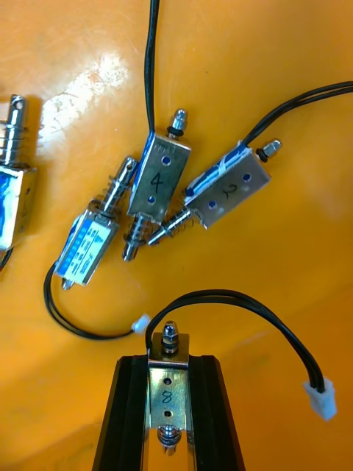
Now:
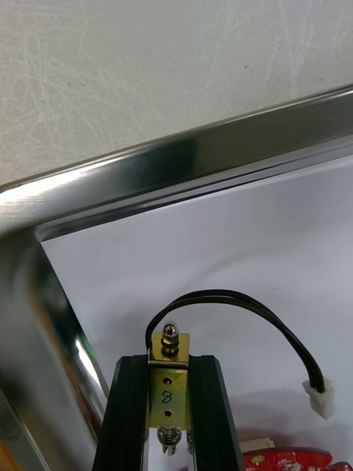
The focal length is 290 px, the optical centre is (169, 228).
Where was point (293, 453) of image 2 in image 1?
out of view
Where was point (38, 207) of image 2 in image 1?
out of view
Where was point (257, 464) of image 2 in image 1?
out of view
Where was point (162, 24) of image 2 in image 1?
out of view
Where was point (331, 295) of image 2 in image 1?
out of view
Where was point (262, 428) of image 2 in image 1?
out of view
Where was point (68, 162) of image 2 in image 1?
out of view
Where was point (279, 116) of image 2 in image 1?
out of view
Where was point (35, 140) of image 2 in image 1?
out of view
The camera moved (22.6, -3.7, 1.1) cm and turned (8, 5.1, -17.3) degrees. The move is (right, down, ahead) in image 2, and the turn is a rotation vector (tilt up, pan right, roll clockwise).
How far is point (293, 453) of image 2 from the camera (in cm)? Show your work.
In image 1: out of view, so can't triangulate
Depth by eye ~ 12.0 cm
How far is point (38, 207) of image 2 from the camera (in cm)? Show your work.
In image 1: out of view, so can't triangulate
Depth by eye ~ 7.4 cm
